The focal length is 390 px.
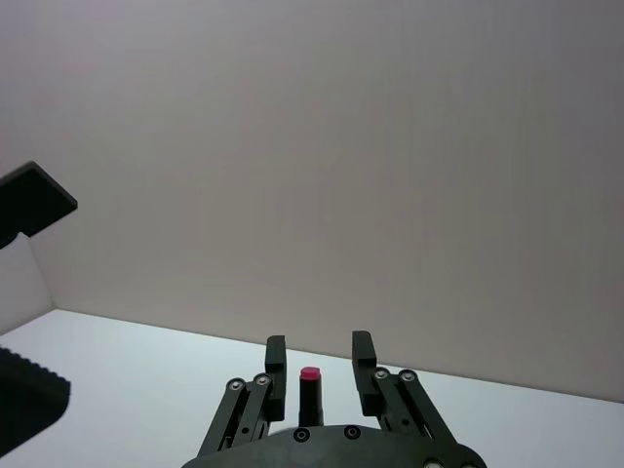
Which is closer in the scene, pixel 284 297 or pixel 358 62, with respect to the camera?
pixel 358 62

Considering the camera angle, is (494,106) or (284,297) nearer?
(494,106)

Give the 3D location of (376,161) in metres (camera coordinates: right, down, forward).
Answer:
(0.074, -0.081, 0.424)

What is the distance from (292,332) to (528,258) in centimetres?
33.1

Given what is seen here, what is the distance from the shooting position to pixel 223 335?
0.634 meters

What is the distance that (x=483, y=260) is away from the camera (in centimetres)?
40.9

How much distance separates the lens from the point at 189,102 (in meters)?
0.506

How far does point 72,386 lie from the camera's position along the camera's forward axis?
561 millimetres

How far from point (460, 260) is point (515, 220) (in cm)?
7.0

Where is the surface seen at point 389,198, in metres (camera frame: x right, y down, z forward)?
(0.090, -0.041, 0.433)

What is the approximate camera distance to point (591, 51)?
1.018 feet

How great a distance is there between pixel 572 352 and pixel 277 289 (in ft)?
1.186

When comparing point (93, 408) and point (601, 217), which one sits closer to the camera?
point (601, 217)

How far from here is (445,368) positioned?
18.66 inches

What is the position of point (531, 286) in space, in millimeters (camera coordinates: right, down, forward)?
(230, 54, 395)

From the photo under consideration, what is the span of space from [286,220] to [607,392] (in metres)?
0.403

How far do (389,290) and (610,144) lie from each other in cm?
26.1

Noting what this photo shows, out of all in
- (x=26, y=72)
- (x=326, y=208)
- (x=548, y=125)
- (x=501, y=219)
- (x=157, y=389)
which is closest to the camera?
(x=548, y=125)

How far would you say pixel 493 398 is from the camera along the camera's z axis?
1.410 feet

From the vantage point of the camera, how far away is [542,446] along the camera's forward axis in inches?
14.49

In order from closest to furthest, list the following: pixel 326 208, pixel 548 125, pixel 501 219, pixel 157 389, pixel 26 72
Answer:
pixel 548 125 → pixel 501 219 → pixel 326 208 → pixel 157 389 → pixel 26 72

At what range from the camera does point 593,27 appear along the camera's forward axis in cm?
30.5

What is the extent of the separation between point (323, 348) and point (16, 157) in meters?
0.681
